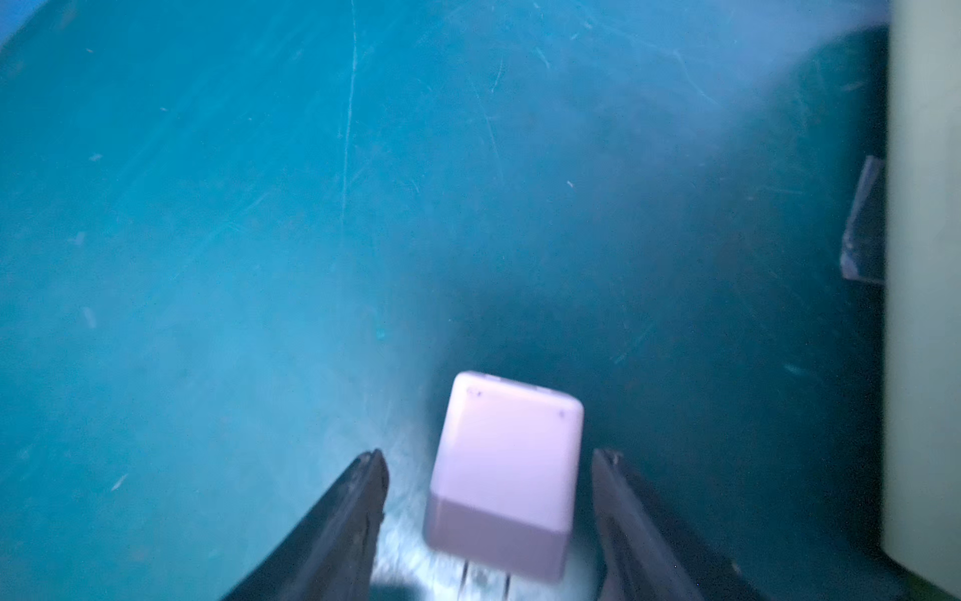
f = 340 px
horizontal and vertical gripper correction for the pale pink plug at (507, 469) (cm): 0.3 right and 0.9 up
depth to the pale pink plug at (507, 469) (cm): 8.9
